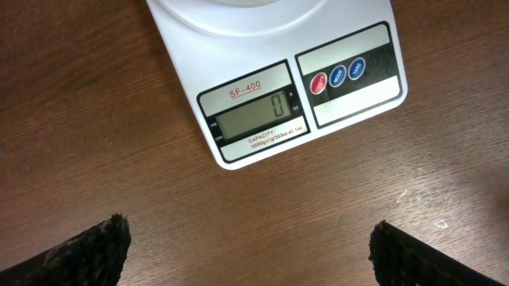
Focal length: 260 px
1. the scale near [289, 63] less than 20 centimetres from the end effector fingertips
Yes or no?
Yes
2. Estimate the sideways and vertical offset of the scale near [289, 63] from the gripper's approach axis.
Right by 2.4 centimetres, up by 4.3 centimetres
